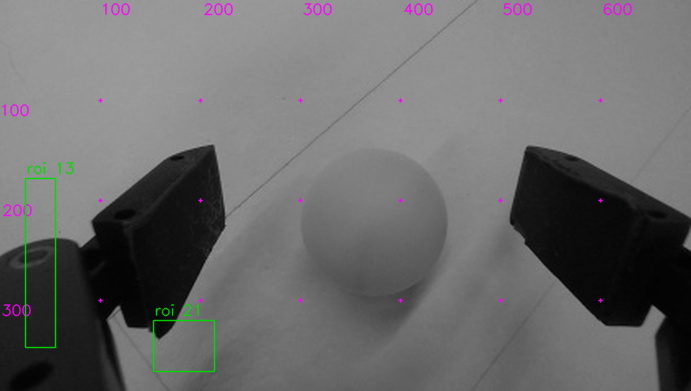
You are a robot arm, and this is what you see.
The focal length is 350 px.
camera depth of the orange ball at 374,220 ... 3 inches
